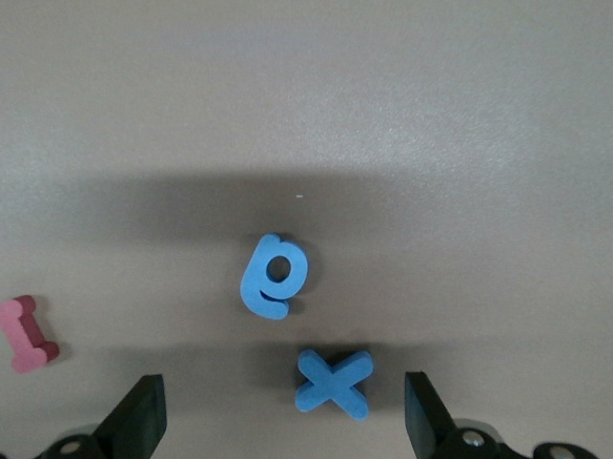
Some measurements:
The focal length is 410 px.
**In terms of distance from the camera, by what margin does pixel (329, 311) exceed pixel (493, 447) (millimeters)? No need to be exact.**
74 millimetres

**Tell me if the dark red letter at pixel (22, 334) is nearer to the camera than 100 millimetres. Write 1 for yes and 0 for no.**
0

**Using depth, how far is pixel (122, 254) from the dark red letter at pixel (22, 334) (millimeters)? No need to be exact.**
55 millimetres

**Checking: how far is pixel (329, 311) from pixel (440, 304) (millimeters)? No need to be exact.**
47 millimetres

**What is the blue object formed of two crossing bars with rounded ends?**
It is a blue piece in the shape of the letter X.

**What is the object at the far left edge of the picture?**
A pinkish-red piece shaped like the letter I

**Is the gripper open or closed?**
The gripper is open, with a wide gap between its two black fingers.

